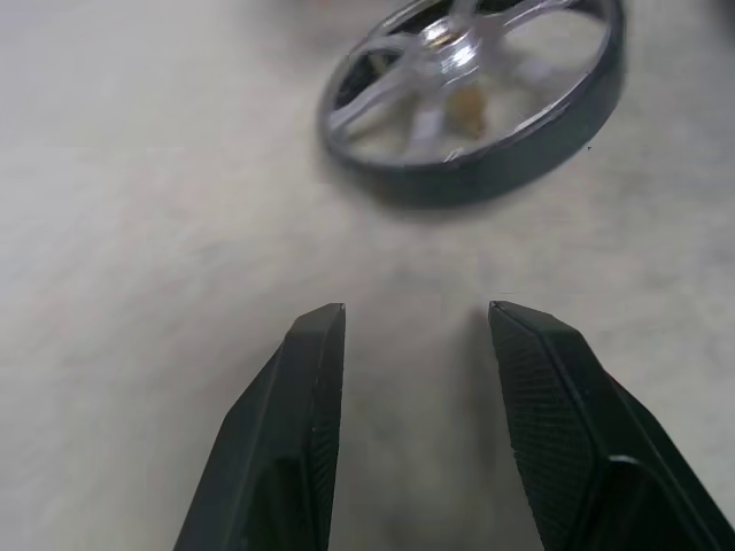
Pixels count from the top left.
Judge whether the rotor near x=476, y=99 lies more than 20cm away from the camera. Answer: No.
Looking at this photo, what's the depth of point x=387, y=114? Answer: Around 13.9cm.
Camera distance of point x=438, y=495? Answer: Around 8.6cm.
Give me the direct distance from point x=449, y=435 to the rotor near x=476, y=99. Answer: Around 9.0cm.
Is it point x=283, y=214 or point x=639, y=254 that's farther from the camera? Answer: Point x=283, y=214.
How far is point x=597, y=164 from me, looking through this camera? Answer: Around 11.9cm.
